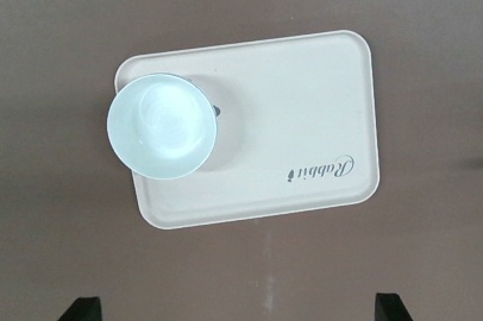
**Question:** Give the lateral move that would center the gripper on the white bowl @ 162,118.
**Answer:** 4.7 in left, roughly.

